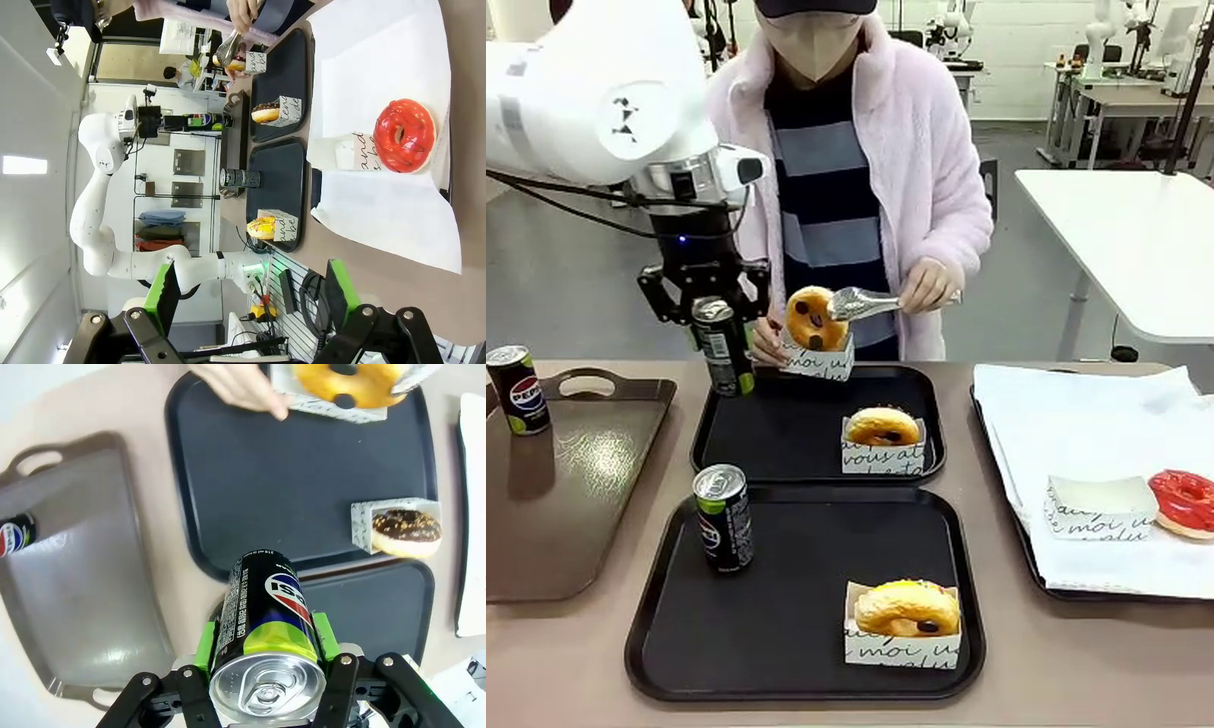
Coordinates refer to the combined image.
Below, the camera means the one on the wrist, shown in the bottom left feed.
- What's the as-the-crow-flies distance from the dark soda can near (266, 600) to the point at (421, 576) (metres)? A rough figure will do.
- ~0.34 m
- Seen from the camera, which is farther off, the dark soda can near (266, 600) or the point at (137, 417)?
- the point at (137, 417)
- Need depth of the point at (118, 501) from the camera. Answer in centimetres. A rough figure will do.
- ~31 cm
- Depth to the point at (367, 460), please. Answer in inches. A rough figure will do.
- ~12 in
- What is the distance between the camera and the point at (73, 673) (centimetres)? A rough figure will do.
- ~38 cm
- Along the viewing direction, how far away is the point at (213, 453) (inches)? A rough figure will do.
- ~12 in
